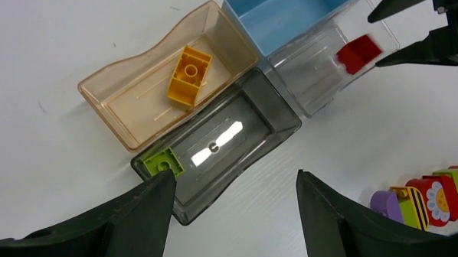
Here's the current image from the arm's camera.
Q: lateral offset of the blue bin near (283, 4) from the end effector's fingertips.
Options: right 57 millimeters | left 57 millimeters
right 57 millimeters
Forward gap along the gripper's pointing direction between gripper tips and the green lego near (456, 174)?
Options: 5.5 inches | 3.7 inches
5.5 inches
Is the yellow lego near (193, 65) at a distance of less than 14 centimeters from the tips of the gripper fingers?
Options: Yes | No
No
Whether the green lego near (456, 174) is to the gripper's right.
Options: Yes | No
Yes
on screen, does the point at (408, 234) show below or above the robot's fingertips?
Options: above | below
below
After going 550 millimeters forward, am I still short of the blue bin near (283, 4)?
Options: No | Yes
No
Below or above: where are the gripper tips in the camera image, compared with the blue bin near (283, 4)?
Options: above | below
below
